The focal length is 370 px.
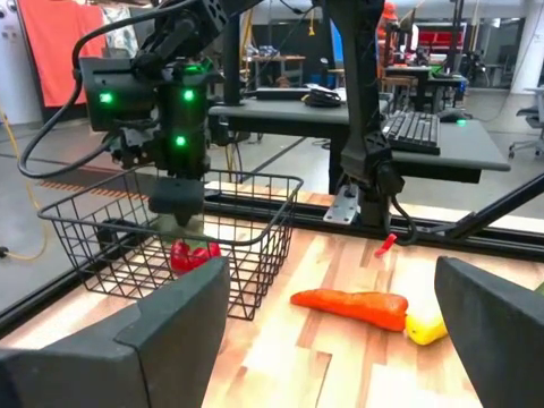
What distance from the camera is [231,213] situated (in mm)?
716

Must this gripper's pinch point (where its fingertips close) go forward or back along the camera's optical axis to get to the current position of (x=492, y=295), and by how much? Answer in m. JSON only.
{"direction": "back", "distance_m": 0.033}

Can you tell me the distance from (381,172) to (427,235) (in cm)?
13.8

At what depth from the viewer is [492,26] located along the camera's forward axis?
4023mm

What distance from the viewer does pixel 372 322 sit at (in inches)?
16.62

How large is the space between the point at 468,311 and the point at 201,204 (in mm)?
373

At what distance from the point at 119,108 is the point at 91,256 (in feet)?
0.801

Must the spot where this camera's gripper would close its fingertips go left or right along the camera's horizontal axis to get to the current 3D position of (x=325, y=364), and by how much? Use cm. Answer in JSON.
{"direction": "right", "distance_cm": 3.8}

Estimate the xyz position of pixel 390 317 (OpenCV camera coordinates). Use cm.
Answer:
(13.6, 13.0, 40.7)

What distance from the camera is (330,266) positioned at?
0.548 m

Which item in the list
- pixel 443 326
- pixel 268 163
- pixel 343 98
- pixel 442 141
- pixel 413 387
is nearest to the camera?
pixel 413 387

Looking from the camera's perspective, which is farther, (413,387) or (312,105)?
(312,105)

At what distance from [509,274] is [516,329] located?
546mm

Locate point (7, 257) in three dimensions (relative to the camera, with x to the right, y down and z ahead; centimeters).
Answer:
(-156.7, 32.1, 229.5)

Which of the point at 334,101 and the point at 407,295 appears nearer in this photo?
the point at 407,295

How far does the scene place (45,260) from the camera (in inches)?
88.53

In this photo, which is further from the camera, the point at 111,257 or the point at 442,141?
the point at 442,141

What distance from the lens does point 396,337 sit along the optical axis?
0.408 m

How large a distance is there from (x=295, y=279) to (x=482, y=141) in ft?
2.631

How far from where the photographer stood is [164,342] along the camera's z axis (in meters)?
0.068

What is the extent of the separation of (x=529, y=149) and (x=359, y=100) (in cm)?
453.0

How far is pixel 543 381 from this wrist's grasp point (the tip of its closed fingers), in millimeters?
57

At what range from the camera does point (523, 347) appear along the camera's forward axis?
0.067m

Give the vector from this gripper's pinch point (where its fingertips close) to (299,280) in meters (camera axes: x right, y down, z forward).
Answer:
(0.021, 0.088, 0.410)

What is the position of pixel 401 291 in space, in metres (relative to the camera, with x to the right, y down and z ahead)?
(0.177, 0.119, 0.485)

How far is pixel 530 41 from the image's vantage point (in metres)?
3.981

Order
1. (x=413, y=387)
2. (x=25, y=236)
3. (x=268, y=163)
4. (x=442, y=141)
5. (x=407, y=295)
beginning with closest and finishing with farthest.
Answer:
(x=413, y=387), (x=407, y=295), (x=442, y=141), (x=25, y=236), (x=268, y=163)
